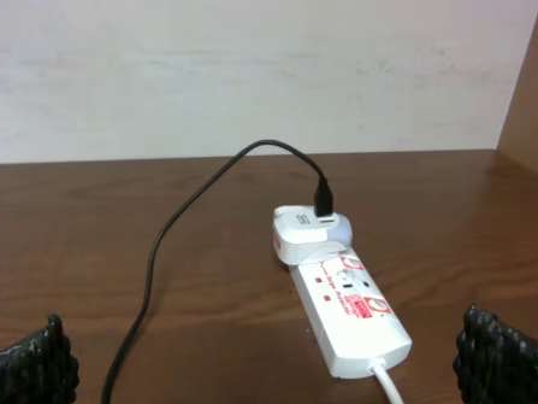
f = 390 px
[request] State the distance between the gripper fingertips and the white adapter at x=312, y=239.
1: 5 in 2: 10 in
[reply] 2
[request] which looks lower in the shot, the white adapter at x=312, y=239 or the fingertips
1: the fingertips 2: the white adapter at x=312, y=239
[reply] 1
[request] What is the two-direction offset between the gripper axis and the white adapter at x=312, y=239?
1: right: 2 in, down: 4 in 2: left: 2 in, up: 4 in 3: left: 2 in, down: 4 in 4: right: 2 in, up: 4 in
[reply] 1
